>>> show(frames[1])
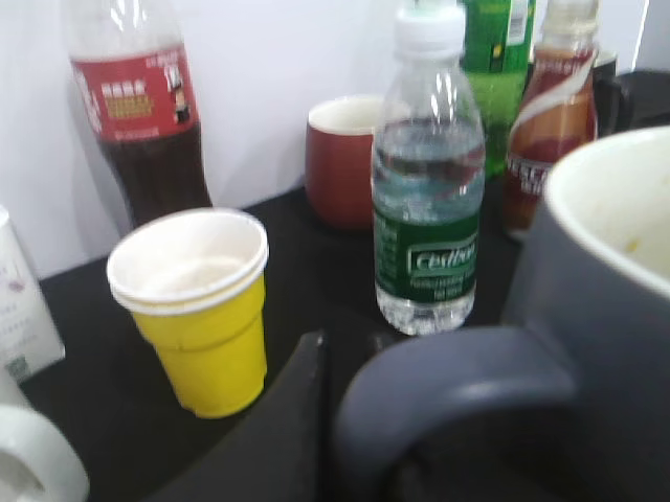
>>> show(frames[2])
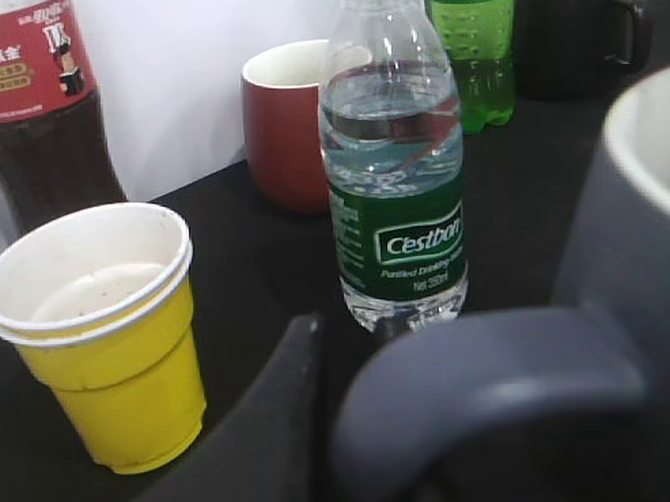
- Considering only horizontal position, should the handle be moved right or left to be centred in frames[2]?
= left
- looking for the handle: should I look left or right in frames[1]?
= left
